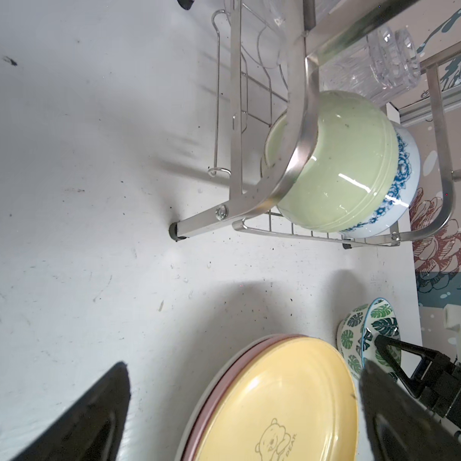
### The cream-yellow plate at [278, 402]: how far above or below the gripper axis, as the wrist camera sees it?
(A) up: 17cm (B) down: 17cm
(B)

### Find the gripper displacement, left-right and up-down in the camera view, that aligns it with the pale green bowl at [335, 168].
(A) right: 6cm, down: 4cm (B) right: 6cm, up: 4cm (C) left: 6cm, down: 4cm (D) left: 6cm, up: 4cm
(B)

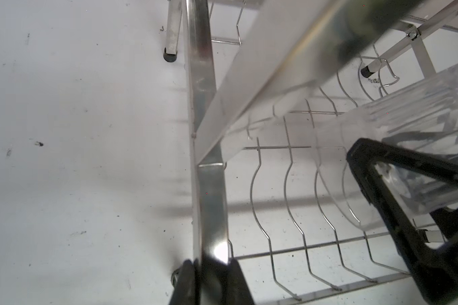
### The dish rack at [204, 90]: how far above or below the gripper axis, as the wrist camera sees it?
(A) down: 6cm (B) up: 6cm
(B)

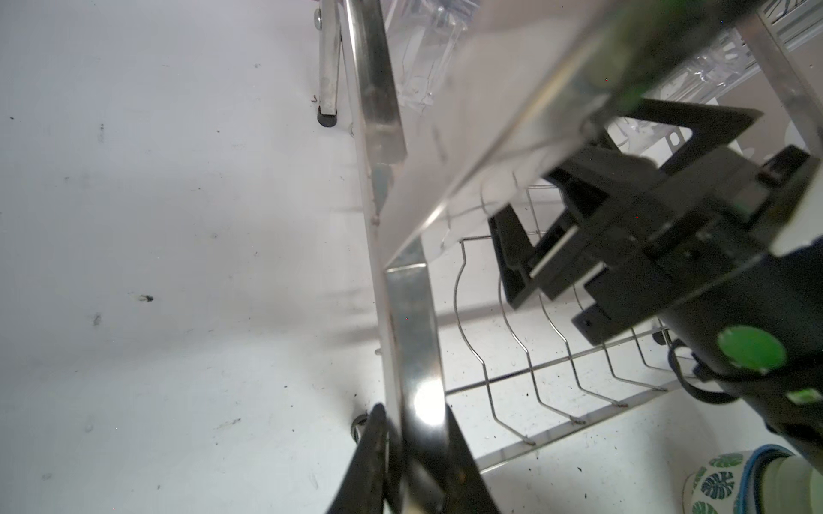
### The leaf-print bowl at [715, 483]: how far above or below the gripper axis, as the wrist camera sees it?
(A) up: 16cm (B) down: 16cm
(B)

